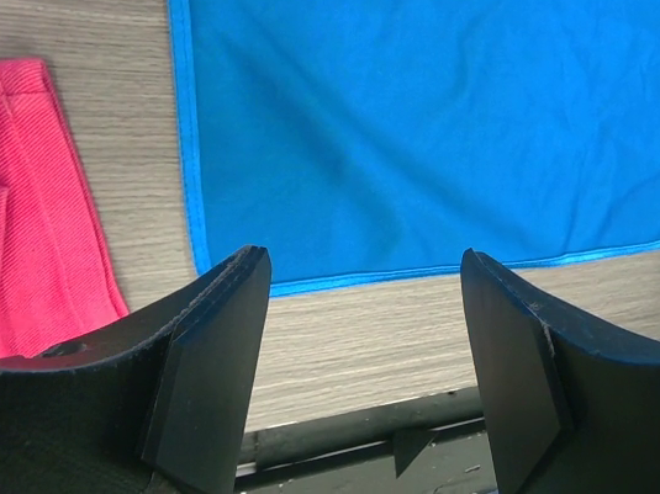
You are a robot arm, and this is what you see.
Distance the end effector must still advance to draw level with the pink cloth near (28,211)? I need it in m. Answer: 0.046
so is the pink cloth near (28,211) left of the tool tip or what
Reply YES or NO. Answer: YES
